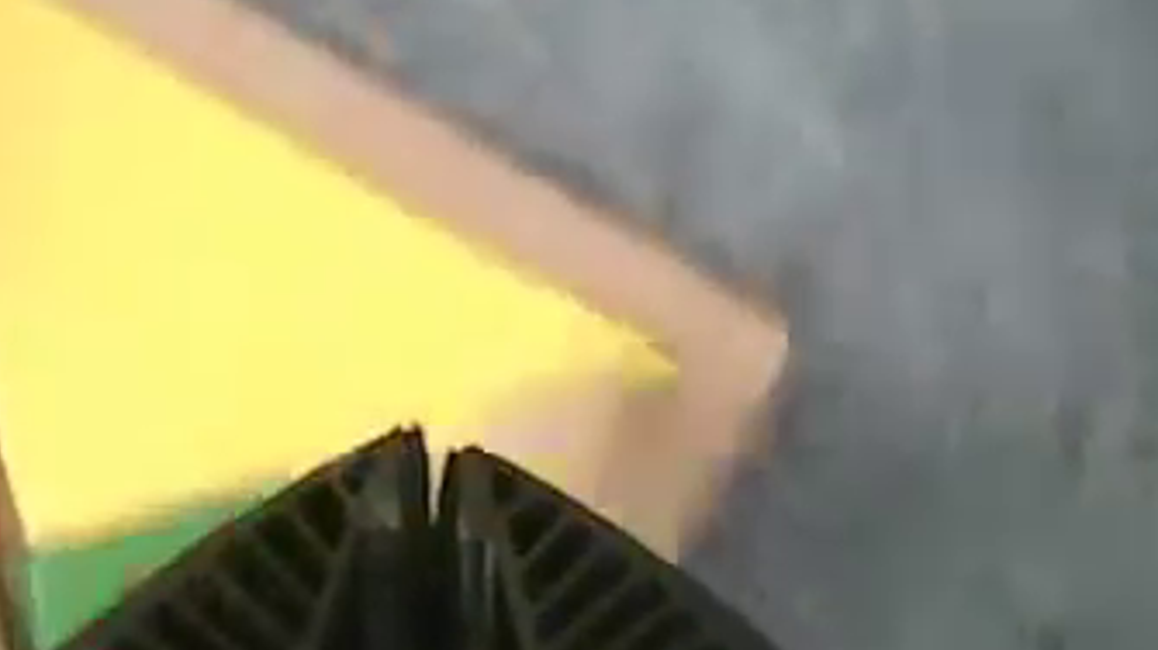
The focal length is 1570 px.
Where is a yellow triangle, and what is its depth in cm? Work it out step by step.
Location: (202, 264)
Opposite edges: (29, 552), (275, 127)
Apparent size = √((275 - 29)² + (552 - 127)²) = 491 px
Actual size ≈ 4.9 cm
Depth = focal length · actual size / apparent size = 1570 · 4.9 / 491 = 15.7 cm
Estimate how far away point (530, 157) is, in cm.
17.5
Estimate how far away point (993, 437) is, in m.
0.180
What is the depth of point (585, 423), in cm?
16.7
